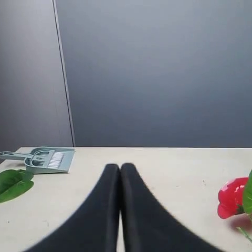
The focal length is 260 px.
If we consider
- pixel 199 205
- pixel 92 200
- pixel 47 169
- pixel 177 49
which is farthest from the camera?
pixel 177 49

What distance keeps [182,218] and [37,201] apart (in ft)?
0.88

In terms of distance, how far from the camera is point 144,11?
818 mm

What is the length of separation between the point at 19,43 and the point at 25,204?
625mm

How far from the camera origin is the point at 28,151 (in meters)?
0.69

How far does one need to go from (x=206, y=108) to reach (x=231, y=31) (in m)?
0.26

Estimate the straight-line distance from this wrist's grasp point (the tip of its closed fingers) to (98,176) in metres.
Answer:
0.47

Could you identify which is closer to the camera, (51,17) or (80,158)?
(80,158)

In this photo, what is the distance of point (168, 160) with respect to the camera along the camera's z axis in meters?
0.64

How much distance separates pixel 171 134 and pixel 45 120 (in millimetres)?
489

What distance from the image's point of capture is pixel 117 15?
0.84 meters

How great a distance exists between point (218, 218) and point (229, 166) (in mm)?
187

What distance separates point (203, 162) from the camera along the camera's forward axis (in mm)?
620

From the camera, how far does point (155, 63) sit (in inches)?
34.39

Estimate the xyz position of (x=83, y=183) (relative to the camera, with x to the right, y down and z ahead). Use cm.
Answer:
(-9.1, 12.3, 55.8)

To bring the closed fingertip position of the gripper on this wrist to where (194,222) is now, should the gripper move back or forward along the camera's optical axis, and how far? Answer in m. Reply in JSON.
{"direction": "forward", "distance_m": 0.314}

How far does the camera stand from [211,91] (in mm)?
875

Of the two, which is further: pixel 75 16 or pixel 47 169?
pixel 75 16

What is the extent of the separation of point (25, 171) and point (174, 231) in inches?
22.91

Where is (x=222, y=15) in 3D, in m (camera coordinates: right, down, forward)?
(0.293, -0.337, 0.792)

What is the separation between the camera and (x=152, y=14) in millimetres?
818

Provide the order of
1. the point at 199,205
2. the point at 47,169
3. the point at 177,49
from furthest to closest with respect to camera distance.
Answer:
the point at 177,49 → the point at 47,169 → the point at 199,205

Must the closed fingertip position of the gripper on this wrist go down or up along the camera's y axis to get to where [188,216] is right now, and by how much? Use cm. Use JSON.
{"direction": "down", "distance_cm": 12.5}

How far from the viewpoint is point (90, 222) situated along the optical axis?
0.07 m

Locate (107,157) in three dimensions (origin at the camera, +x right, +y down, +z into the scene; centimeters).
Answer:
(-4.7, 8.0, 66.7)

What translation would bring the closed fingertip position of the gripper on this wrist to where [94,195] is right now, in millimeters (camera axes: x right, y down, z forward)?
(-8, -3, -33)

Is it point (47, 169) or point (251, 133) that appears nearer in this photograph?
point (47, 169)
